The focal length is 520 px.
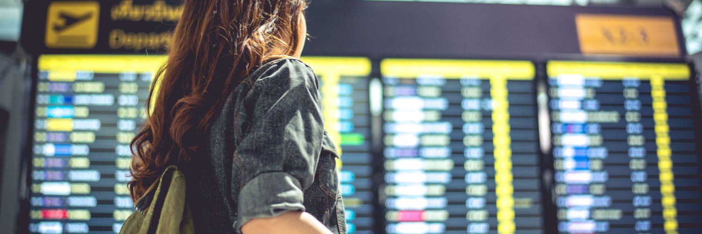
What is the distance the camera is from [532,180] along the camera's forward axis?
107 inches

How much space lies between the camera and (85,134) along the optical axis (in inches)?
99.4

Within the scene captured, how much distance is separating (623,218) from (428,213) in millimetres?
1053

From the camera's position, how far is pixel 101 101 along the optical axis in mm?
2564

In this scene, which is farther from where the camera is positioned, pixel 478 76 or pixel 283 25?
pixel 478 76

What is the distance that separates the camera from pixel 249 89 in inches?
34.7

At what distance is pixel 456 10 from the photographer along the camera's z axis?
2.80 meters

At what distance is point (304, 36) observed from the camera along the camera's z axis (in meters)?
1.06

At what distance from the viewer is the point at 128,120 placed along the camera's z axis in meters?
2.56

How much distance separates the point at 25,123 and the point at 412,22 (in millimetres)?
1978

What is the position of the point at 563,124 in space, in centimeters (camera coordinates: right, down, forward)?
(113, 4, 277)

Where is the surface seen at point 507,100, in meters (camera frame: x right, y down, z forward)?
(0.84, -0.09, 2.77)

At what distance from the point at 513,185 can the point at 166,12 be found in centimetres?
199

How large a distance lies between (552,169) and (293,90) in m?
2.23

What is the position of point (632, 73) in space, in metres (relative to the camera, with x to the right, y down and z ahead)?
(1.55, -0.24, 2.86)

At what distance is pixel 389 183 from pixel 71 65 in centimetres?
168

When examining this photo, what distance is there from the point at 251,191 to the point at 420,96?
6.69 feet

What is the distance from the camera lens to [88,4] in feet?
8.49

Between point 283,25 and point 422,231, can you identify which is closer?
point 283,25

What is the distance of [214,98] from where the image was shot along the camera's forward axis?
36.1 inches
